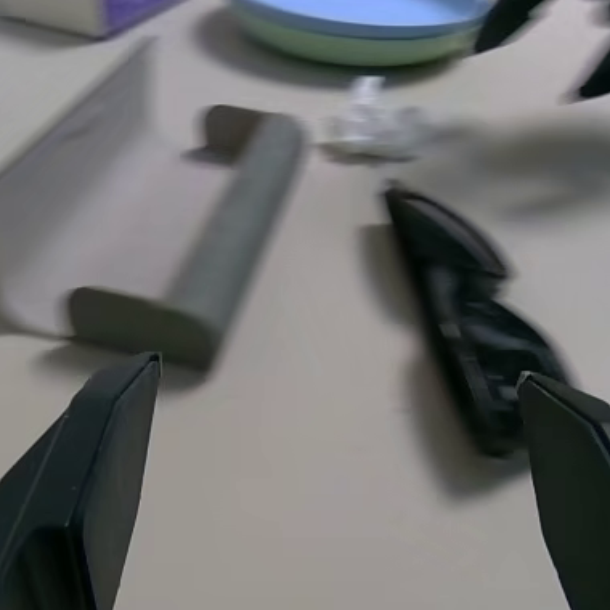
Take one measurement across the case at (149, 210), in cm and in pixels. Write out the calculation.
Physical size ≈ 9.7 cm
Endpoints: (23, 152), (259, 261)
Size in pixels = √((259 − 23)² + (261 − 152)²) = 260 px
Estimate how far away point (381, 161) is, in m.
0.355
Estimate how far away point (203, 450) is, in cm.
20.1
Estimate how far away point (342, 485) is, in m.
0.195
